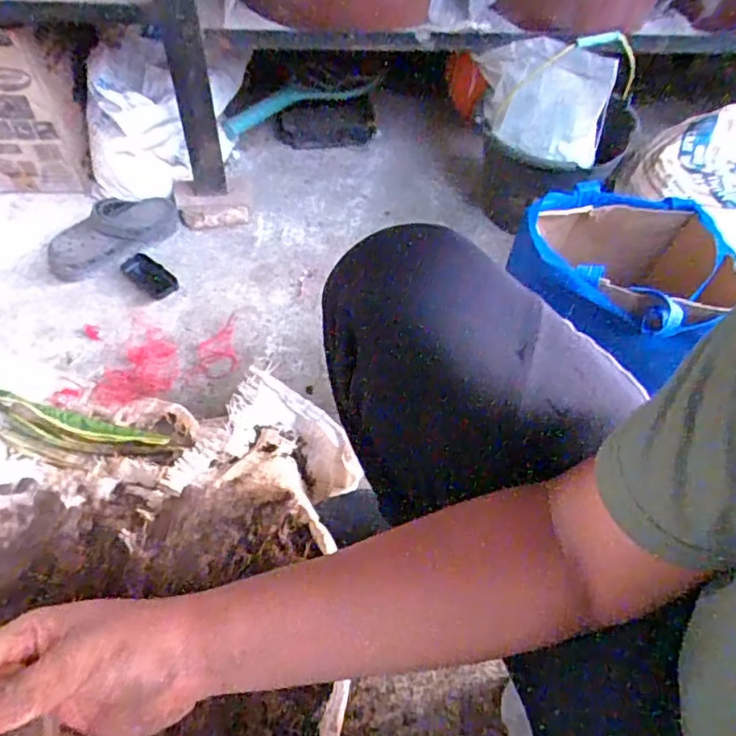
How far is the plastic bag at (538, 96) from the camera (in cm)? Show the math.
Edge pixels: (475, 59), (618, 60)
Actual size across the view: about 22.8 cm
Size in the image = sqrt((618 - 475)^2 + (60 - 59)^2) = 143 px
Focal length: about 580 px
Distance = focal length * actual size / size in the image = 580 * 22.8 / 143 = 92.5 cm
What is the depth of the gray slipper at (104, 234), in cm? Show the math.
Edge pixels: (47, 263), (174, 203)
Actual size across the view: about 24.4 cm
Size in the image = sqrt((174 - 47)^2 + (263 - 203)^2) = 140 px
Distance = focal length * actual size / size in the image = 580 * 24.4 / 140 = 101.1 cm
